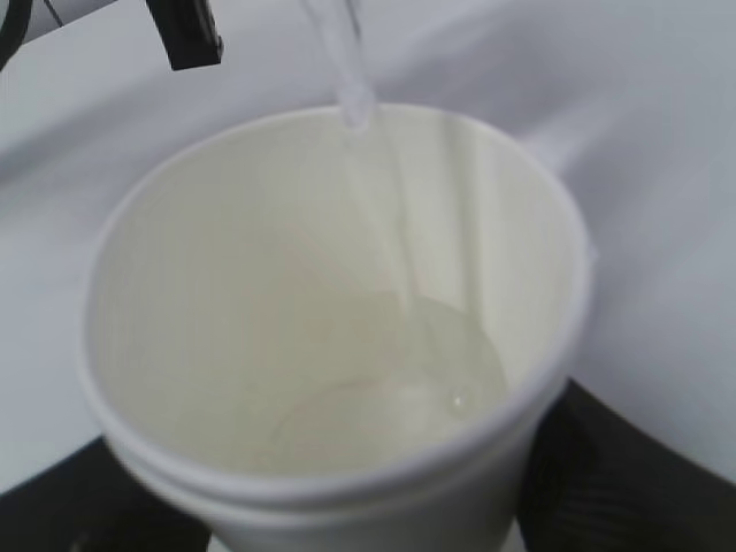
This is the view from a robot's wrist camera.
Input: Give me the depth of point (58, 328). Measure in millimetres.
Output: 251 millimetres.
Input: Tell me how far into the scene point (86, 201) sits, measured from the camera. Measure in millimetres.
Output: 327 millimetres.
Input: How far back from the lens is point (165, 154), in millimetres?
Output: 343 millimetres.
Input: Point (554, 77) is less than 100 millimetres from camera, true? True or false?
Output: False.
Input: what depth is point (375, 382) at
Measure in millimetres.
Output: 162 millimetres.
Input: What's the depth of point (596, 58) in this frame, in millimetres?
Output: 291 millimetres.
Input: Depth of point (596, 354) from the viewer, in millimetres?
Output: 173 millimetres.
